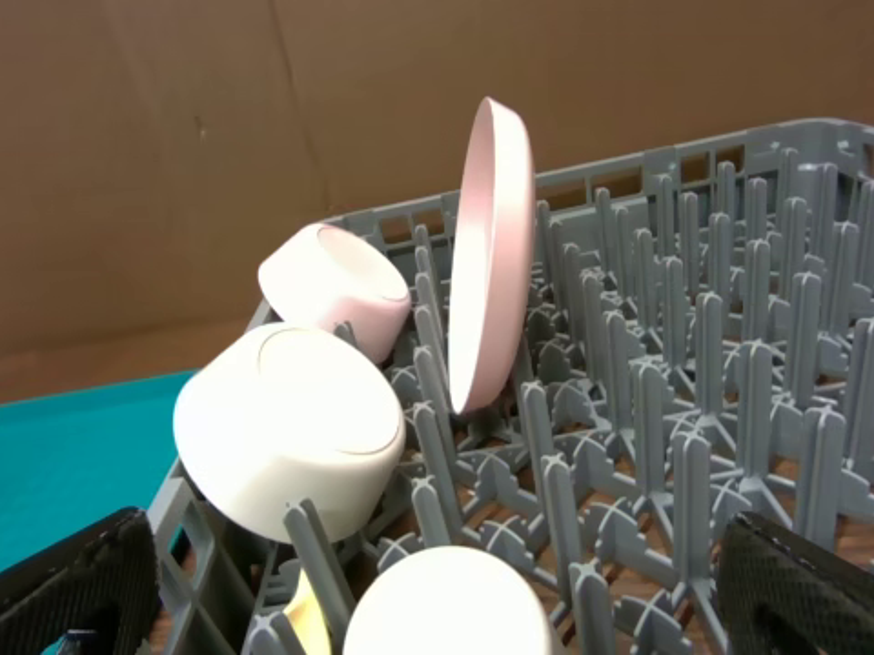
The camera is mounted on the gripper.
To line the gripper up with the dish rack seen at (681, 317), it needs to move 16.4cm right.
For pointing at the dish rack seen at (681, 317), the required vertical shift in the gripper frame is down.
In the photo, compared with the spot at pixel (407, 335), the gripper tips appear lower.
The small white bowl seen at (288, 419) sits 26.5cm from the camera.
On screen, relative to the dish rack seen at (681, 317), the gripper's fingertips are lower.
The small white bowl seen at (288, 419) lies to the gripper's left.
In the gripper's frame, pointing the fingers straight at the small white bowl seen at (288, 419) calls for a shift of 6.7cm left and 7.8cm down.
